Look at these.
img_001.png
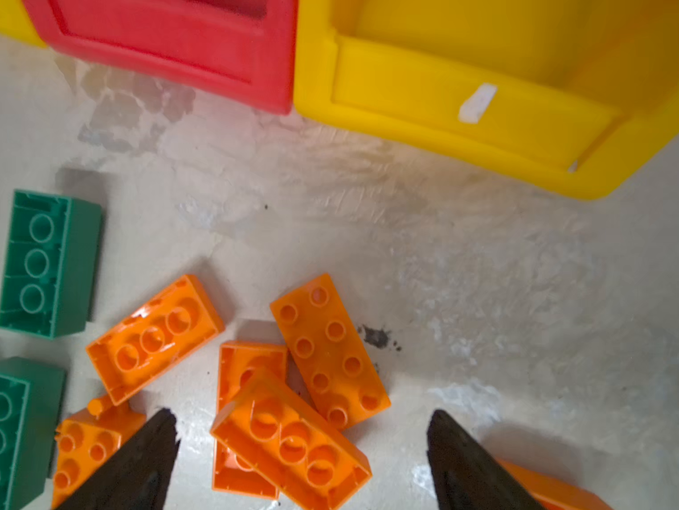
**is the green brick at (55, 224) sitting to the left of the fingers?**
yep

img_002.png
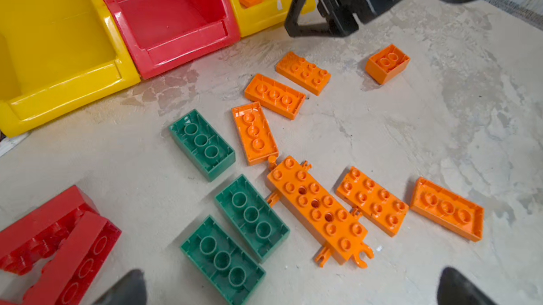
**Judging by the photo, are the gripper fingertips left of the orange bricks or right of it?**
right

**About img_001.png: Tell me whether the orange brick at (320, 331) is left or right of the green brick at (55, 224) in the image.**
right

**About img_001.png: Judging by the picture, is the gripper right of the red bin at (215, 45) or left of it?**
right

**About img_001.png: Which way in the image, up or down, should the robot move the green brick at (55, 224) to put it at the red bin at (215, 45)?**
up

